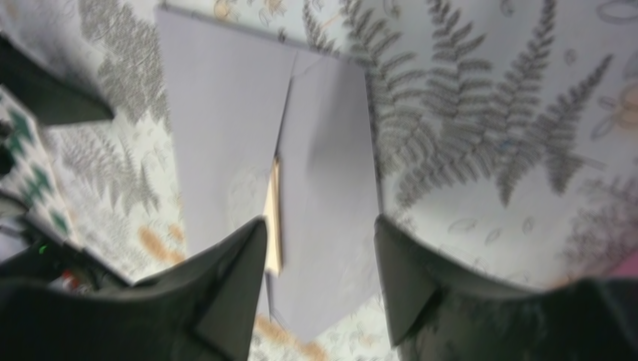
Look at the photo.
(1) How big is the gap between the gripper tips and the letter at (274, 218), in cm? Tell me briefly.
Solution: Around 6.6 cm to the letter at (274, 218).
